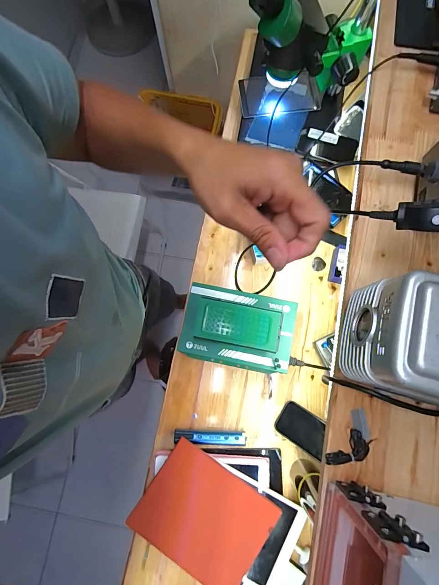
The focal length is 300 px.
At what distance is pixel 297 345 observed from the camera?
0.700 metres

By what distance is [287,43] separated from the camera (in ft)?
1.785

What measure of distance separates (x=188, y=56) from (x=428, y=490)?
1260 millimetres

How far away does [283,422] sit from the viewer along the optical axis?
659 mm

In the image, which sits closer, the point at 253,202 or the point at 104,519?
the point at 253,202

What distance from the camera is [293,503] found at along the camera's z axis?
60.7 centimetres

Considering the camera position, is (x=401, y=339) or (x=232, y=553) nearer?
(x=401, y=339)

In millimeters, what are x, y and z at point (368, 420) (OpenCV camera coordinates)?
(194, 167, 395)

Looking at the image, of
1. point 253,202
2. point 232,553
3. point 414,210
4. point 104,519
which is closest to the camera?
point 253,202

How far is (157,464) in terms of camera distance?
24.87 inches

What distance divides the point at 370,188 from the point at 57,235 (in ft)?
1.421

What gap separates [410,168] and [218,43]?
2.662 feet

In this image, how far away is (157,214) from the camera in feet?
4.678

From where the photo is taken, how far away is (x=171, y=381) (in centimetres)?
68.5

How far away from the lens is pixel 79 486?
121.3 cm

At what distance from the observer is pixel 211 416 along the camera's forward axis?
676mm

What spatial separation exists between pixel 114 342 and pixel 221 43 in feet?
3.248

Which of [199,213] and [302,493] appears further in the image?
[199,213]

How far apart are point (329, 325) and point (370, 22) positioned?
0.631 m

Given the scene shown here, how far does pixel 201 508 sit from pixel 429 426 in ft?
1.468

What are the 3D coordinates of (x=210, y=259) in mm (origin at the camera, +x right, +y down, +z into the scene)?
(-23, -81, 738)

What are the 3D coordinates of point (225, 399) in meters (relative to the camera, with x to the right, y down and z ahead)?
(0.014, 0.241, 0.684)

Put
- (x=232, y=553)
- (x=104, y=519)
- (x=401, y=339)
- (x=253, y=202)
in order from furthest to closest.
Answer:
(x=104, y=519)
(x=232, y=553)
(x=401, y=339)
(x=253, y=202)
